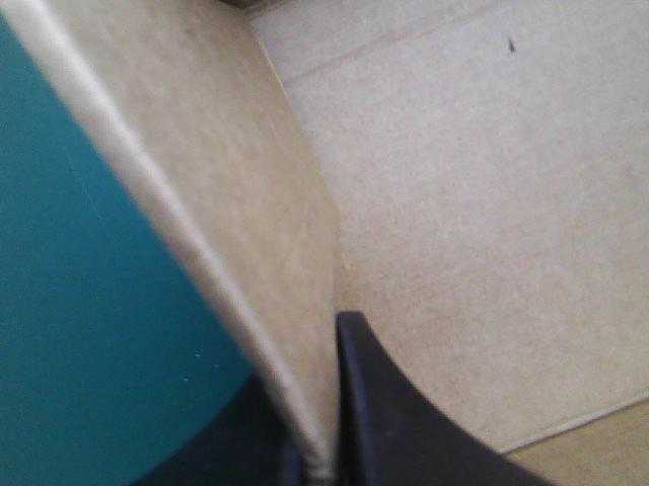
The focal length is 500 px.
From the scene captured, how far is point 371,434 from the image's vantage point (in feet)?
0.227

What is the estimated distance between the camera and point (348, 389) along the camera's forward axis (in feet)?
0.281

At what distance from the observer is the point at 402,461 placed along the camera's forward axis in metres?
0.062

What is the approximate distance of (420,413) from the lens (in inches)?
2.94

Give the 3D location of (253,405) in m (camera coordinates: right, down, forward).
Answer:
(-0.010, 0.029, 0.079)

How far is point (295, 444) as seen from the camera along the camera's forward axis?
68mm

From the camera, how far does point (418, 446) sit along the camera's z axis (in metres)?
0.066

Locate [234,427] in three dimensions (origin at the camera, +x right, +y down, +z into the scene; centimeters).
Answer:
(-1.2, 3.0, 7.3)

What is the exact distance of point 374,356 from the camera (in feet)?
0.306

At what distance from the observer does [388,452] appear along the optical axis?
65 mm

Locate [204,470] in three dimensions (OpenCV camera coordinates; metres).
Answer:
(-0.014, 0.031, 0.061)

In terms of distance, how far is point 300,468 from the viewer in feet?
0.217
